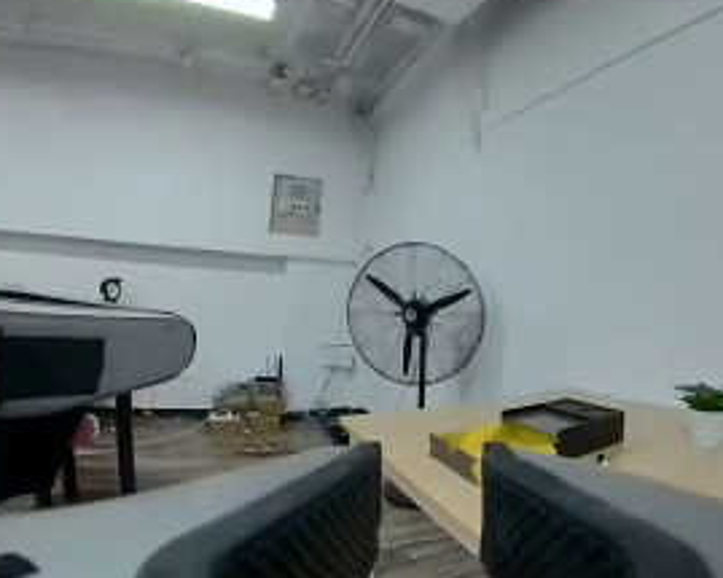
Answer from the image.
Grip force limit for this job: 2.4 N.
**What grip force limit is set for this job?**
The grip force limit is 2.4 N.

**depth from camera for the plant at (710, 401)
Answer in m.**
About 0.71 m.

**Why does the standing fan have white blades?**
The standing fan's blades are actually black, not white.

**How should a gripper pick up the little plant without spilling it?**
Grip the pot gently around its sides, keep it upright, and avoid squeezing the leaves.

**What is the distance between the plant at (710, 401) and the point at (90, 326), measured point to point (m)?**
About 1.08 m.

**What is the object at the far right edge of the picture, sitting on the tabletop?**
It is a small green plant in a white pot.

